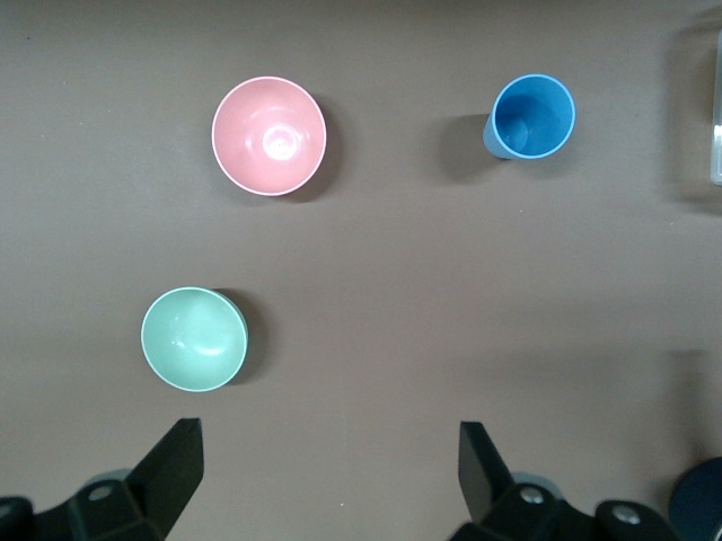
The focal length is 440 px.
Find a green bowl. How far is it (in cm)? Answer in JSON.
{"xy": [194, 333], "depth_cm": 59.0}
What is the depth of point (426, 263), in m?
0.565
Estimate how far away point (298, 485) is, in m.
0.613
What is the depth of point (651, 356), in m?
0.565
